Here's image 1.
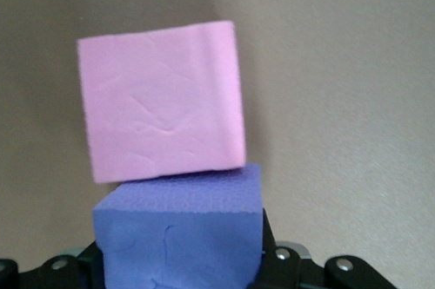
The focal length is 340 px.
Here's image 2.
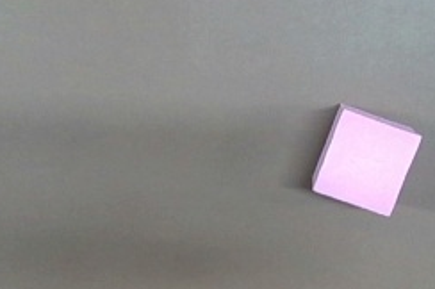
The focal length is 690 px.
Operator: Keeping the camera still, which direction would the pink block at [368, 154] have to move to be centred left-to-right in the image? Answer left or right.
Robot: Left.
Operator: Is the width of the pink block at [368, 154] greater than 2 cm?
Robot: Yes.
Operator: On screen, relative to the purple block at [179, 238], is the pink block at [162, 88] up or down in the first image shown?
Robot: Up.
